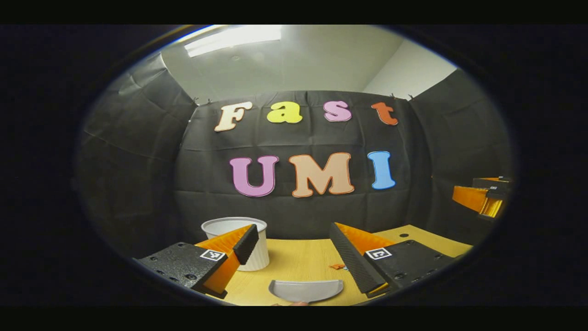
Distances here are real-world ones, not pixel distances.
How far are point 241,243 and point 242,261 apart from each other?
0.058 feet

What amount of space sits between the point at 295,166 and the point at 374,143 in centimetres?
40.3

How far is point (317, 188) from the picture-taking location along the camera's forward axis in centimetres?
59.9

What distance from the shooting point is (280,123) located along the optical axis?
65.0cm

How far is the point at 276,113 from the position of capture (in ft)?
2.153

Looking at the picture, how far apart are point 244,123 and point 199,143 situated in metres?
0.271

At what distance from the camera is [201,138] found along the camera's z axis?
25.57 inches

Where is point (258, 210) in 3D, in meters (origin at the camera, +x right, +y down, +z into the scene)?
(-0.148, 0.207, 0.598)

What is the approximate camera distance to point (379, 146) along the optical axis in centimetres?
61.9

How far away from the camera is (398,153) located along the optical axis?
616 millimetres

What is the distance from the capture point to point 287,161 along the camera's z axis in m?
0.622

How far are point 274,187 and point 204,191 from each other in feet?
1.154

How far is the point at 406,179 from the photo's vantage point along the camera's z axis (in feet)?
1.948

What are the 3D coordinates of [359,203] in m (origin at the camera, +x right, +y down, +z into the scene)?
(0.293, 0.179, 0.590)
